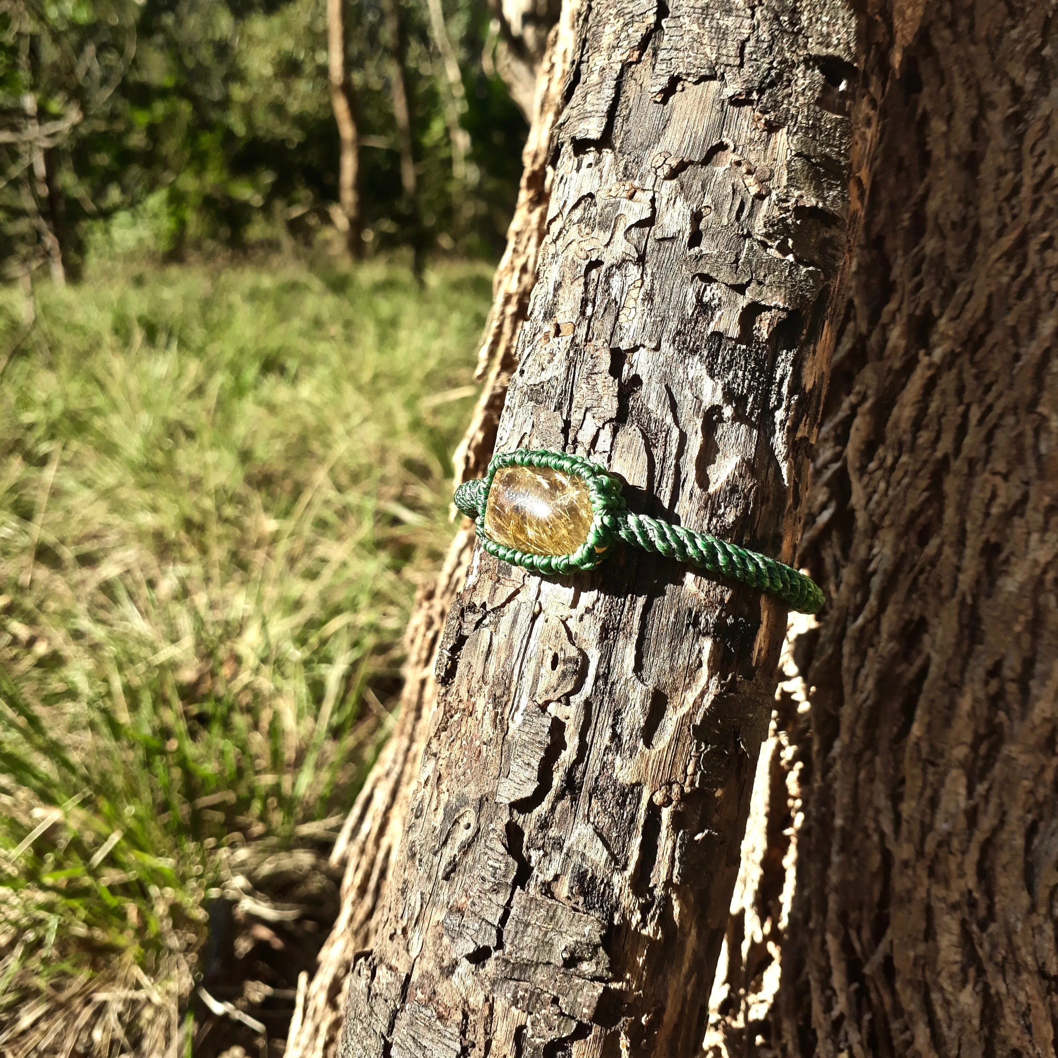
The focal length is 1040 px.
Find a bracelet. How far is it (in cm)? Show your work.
Pixel: (598, 515)
Endpoints: (461, 487), (820, 592)
Span in pixels = sqrt((820 - 461)^2 + (592 - 487)^2) = 374 px
Actual span: about 6.6 cm
Depth = focal length * actual span / span in pixels = 1040 * 6.6 / 374 = 18.4 cm
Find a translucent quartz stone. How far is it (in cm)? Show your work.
Pixel: (539, 510)
Endpoints: (488, 500), (592, 519)
Span in pixels = sqrt((592 - 488)^2 + (519 - 500)^2) = 106 px
Actual span: about 1.9 cm
Depth = focal length * actual span / span in pixels = 1040 * 1.9 / 106 = 18.6 cm
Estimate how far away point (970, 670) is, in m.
0.242
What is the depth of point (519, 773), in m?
0.186
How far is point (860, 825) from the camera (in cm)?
25.0
